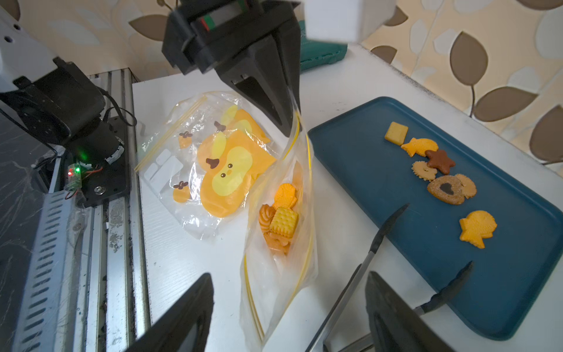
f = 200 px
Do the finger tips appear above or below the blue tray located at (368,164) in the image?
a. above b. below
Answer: b. below
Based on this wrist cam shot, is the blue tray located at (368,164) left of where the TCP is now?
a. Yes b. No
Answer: b. No
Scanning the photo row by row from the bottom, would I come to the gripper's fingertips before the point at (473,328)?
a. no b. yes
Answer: a. no
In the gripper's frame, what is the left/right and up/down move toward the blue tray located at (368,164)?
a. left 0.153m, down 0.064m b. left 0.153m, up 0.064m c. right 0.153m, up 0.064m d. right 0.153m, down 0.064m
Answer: d. right 0.153m, down 0.064m
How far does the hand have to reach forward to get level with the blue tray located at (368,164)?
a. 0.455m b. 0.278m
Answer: b. 0.278m
